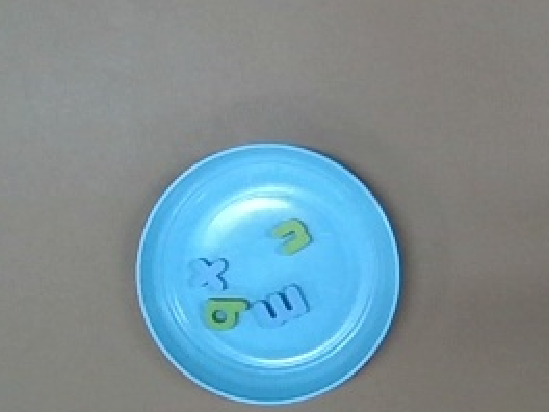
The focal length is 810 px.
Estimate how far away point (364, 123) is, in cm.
63.2
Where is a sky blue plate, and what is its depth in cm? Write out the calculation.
Position in the image: (346, 340)
Edges: (136, 274), (400, 274)
Size in the image = 400 - 136 = 264 px
Real size: about 20.1 cm
Distance = focal length * real size / size in the image = 810 * 20.1 / 264 = 61.7 cm
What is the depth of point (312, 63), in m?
0.629
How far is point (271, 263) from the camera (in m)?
0.630
